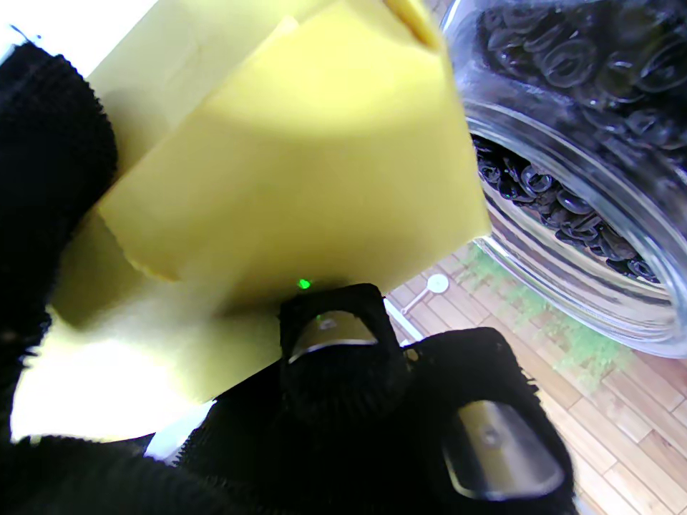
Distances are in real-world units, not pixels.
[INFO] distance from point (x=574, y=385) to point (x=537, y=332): 3.0in
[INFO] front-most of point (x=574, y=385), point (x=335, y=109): Point (x=335, y=109)
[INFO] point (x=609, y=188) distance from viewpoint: 3.0in
